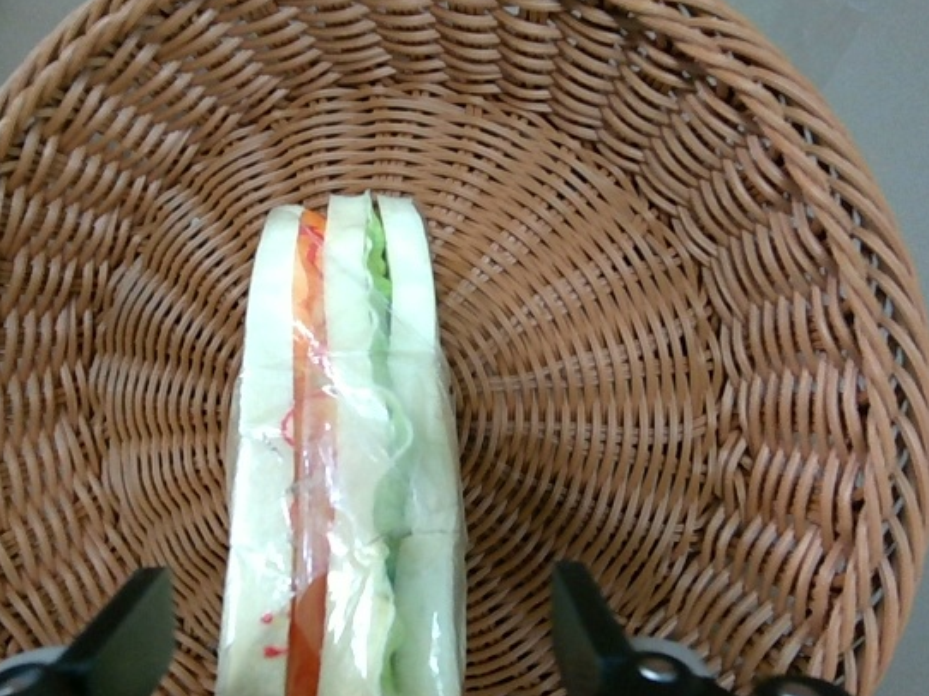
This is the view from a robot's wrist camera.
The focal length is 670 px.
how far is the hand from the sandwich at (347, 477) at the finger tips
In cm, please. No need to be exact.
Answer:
3
